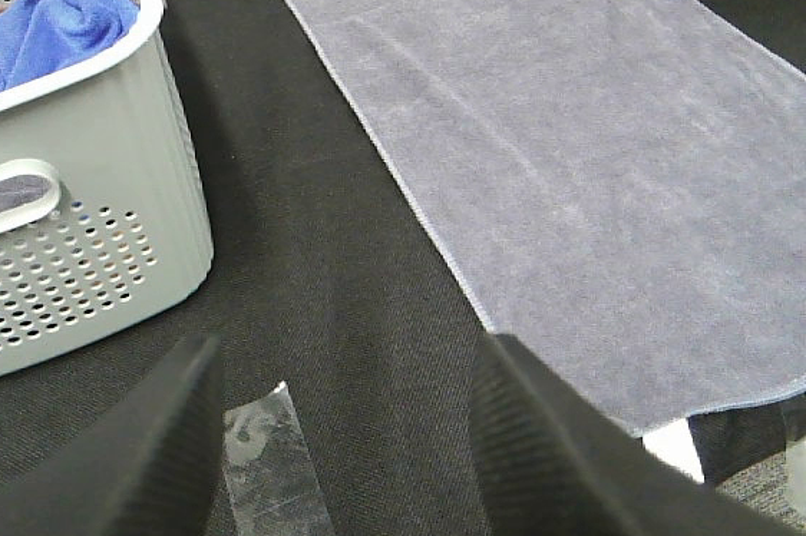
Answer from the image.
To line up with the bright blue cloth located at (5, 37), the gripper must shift left.
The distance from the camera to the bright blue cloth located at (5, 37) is 47.7 centimeters.
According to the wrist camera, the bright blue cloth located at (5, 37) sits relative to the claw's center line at 0.4 centimeters up.
